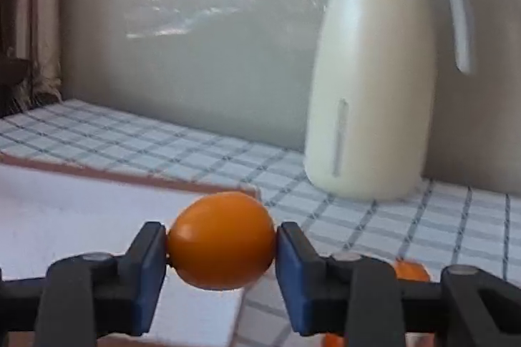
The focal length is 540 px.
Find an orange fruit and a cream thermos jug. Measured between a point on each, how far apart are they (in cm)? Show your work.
Orange fruit: at (220, 243), depth ≈ 12.9 cm
Cream thermos jug: at (375, 66), depth ≈ 50.8 cm
Gap in the image plane ≈ 16.7 cm
Depth gap = 50.8 - 12.9 = 37.9 cm
Straight-line distance = √(gap in the image plane² + depth gap²) = √(16.7² + 37.9²) = 41.4 cm
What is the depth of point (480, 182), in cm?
60.4
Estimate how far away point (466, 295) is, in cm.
7.9
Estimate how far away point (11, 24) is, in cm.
86.6
